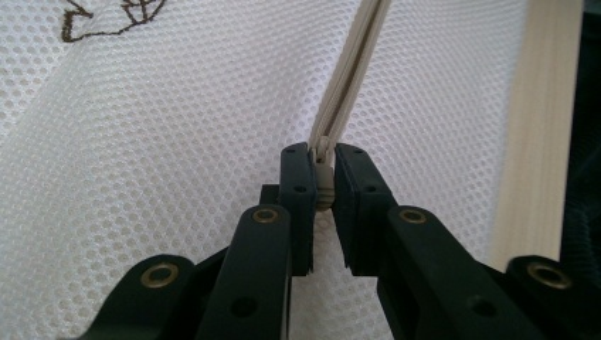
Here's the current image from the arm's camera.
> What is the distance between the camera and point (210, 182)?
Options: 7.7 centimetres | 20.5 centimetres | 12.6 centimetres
12.6 centimetres
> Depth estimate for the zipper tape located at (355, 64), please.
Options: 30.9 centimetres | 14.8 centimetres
14.8 centimetres
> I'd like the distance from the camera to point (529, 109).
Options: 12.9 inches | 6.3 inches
6.3 inches
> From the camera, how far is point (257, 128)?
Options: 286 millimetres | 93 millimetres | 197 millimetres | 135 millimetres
135 millimetres
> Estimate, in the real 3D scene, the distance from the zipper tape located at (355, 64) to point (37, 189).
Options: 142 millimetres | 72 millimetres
142 millimetres
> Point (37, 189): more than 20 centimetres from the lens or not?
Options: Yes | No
No
